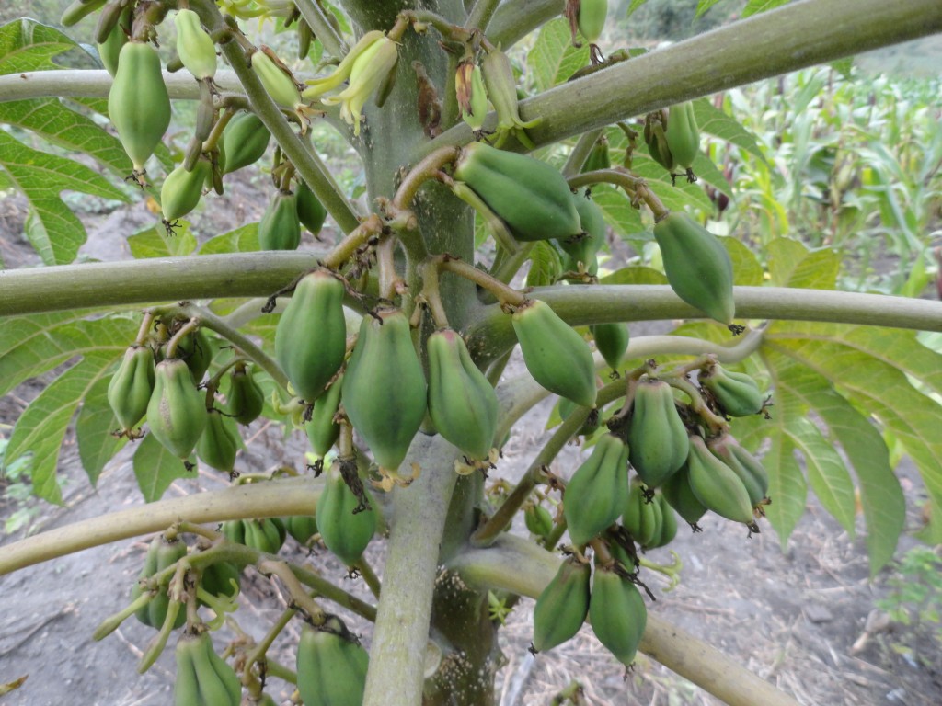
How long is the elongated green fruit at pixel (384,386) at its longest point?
8.4 centimeters.
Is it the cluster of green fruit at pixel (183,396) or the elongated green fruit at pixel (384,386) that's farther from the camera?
The cluster of green fruit.
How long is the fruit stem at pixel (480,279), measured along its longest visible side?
5.5 centimeters.
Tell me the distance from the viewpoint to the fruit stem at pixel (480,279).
55.7 centimeters.
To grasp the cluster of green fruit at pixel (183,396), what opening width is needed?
9.7 centimeters.
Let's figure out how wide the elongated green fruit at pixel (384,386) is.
4.3 centimeters.
